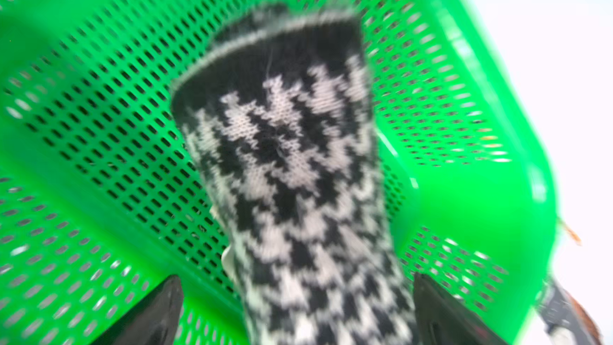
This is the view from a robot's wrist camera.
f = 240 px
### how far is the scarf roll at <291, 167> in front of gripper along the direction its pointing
0.031 m

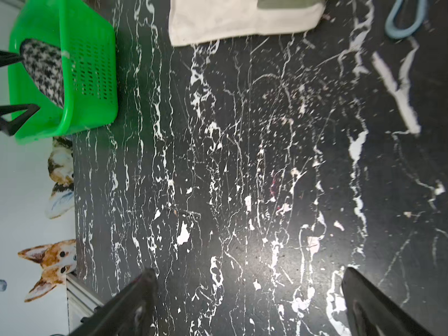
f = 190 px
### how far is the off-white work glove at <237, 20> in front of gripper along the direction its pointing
0.242 m

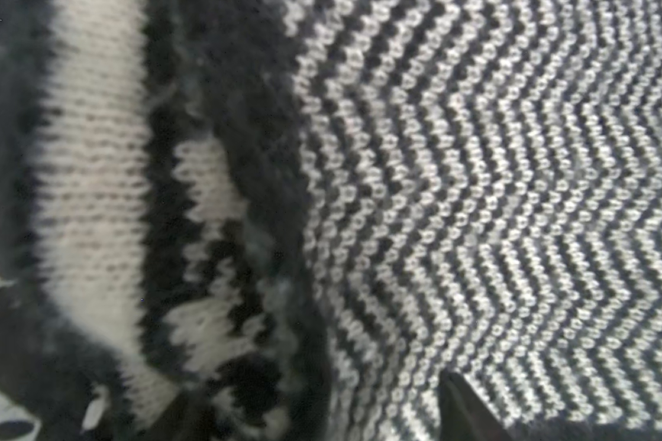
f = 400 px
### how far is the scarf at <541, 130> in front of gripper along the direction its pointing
0.043 m

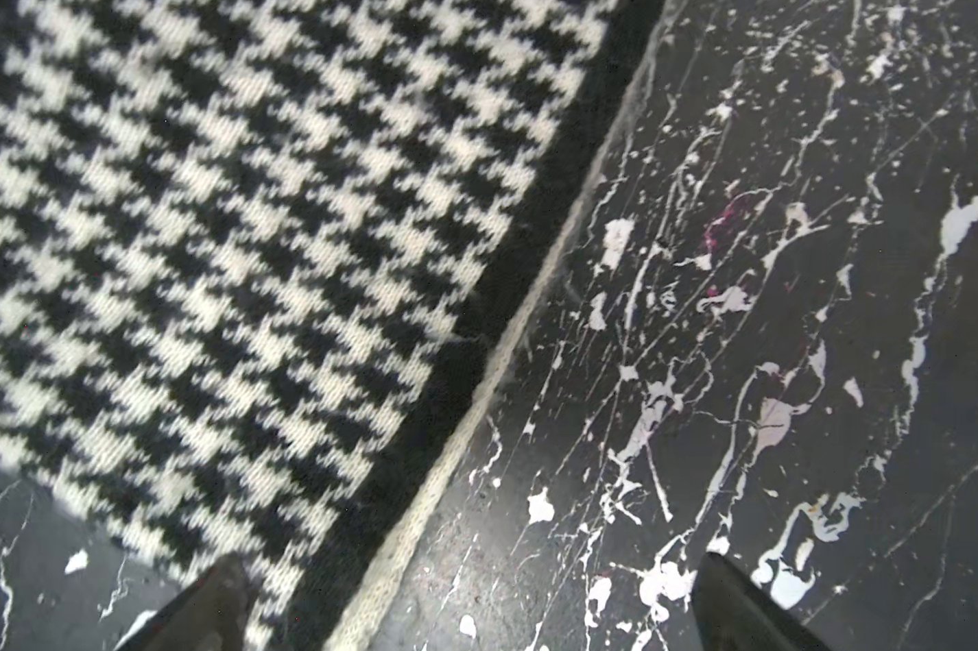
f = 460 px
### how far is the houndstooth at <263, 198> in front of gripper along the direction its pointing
0.106 m

